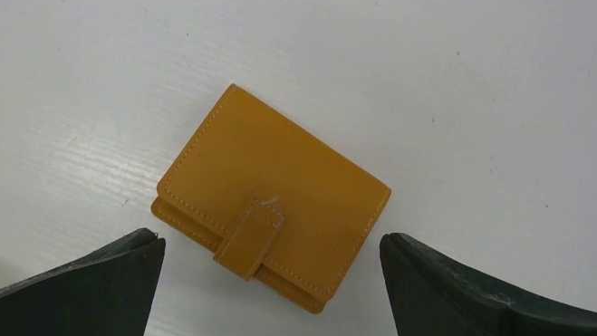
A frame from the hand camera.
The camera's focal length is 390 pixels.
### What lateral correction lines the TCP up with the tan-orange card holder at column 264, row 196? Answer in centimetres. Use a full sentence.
The left/right gap between the gripper fingers and the tan-orange card holder measures 0.4 cm left.

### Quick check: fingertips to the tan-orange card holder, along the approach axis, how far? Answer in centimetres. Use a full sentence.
Measured along the approach axis, the fingertips are short of the tan-orange card holder by 4.0 cm.

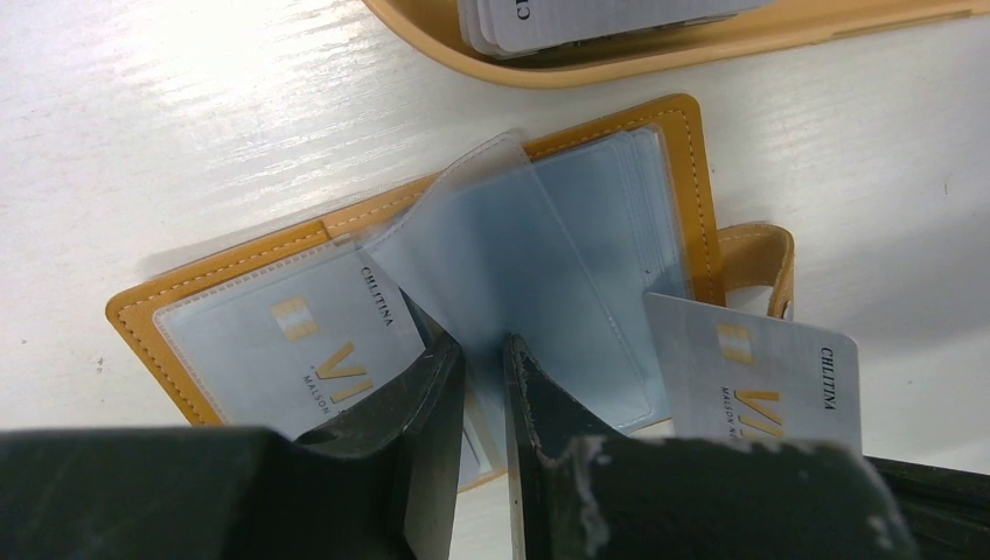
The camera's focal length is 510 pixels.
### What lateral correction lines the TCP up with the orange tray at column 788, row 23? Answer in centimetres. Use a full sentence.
The left/right gap between the gripper fingers and the orange tray measures 7.6 cm right.

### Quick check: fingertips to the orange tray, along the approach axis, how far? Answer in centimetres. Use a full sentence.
Measured along the approach axis, the fingertips are short of the orange tray by 4.9 cm.

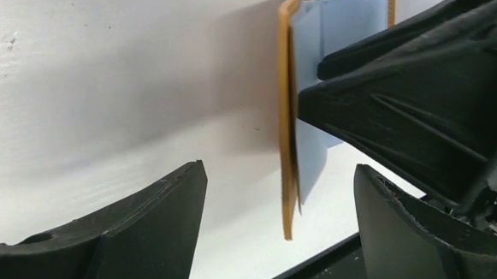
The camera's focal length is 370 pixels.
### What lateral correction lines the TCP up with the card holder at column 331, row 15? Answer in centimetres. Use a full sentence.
The left/right gap between the gripper fingers and the card holder measures 2.6 cm right.

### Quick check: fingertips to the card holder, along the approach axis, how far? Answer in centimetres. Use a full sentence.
Measured along the approach axis, the fingertips are short of the card holder by 10.7 cm.

